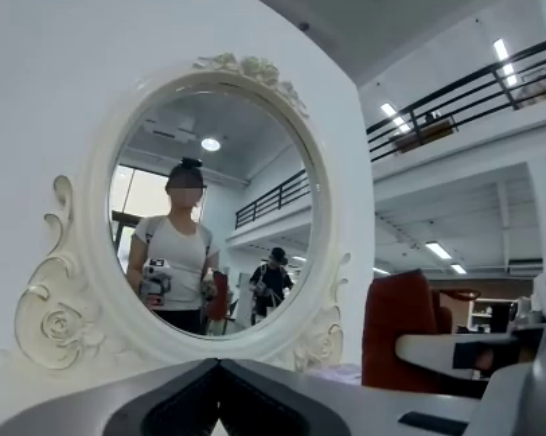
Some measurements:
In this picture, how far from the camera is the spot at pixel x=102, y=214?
roughly 230mm

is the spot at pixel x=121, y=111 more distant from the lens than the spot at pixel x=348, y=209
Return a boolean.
false

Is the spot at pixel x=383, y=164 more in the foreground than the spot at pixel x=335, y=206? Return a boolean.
false

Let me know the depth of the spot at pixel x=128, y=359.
roughly 201mm

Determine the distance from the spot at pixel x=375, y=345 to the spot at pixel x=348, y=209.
roughly 444mm

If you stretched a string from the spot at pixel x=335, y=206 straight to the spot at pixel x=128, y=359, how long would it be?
roughly 523mm

